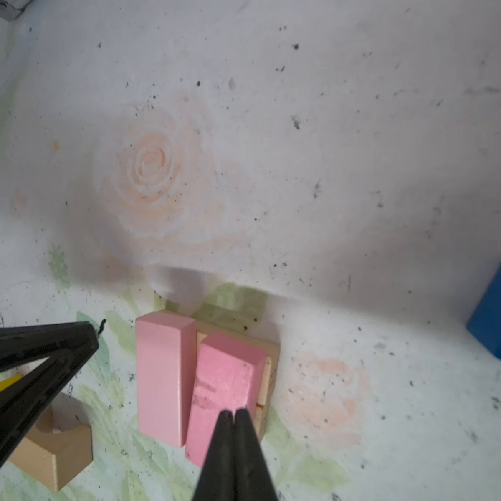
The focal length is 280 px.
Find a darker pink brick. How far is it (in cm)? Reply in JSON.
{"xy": [221, 386], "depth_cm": 12.7}
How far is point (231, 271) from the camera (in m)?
0.152
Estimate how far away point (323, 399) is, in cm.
13.8
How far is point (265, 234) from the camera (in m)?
0.141
